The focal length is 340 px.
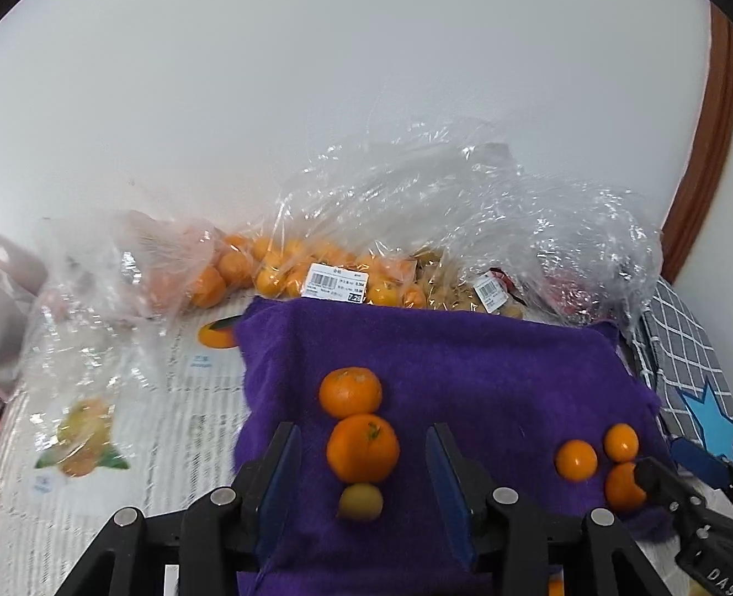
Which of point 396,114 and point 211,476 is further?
point 396,114

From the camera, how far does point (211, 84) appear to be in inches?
11.01

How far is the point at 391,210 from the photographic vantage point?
1.150 ft

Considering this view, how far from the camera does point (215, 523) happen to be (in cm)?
5.8

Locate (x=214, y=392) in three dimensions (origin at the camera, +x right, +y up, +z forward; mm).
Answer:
(-114, -68, 228)

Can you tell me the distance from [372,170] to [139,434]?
31.7cm

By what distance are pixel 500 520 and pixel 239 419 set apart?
0.642ft

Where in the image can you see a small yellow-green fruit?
(361, 502)

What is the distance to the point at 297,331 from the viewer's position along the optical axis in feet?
0.822

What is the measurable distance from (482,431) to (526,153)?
1.159 ft

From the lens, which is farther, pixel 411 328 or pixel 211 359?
pixel 411 328

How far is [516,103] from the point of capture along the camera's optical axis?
0.342 m

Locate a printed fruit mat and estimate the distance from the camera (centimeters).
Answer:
[93, 431], 17.2 centimeters

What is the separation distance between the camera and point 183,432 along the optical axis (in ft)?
0.642

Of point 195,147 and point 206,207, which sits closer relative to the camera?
point 195,147

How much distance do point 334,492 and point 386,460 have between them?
3.9 cm

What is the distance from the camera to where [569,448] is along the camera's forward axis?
0.200 metres

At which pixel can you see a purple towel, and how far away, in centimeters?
(479, 359), 29.1 centimeters

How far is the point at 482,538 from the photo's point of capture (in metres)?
0.061

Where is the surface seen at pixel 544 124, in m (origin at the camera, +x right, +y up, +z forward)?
(0.230, 0.235, 0.361)
